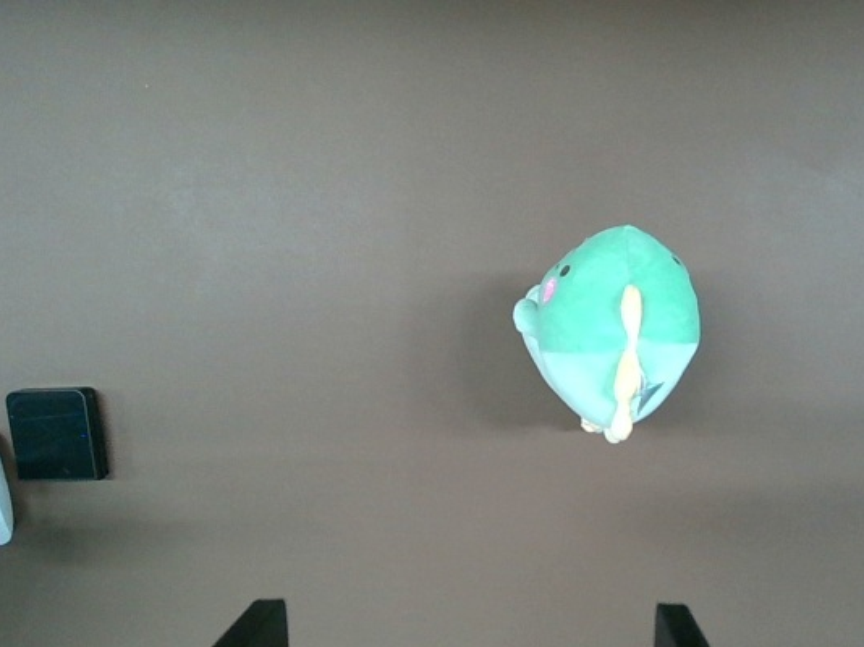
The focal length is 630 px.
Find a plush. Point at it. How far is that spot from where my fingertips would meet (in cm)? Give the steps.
Where the fingertips would meet: pixel (477, 618), depth ~ 16.4 cm
Plush: pixel (609, 324), depth ~ 36.4 cm
Forward = object depth - fingertip depth = 36.4 - 16.4 = 20.0 cm
Right of the fingertips ~ 6.3 cm
Down from the fingertips ~ -9.8 cm
Distance = sqrt(forward**2 + right**2 + down**2) = sqrt(20.0**2 + 6.3**2 + (-9.8)**2) = 23.1 cm
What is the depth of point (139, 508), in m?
0.572
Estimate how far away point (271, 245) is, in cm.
53.5
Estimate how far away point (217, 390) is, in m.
0.555
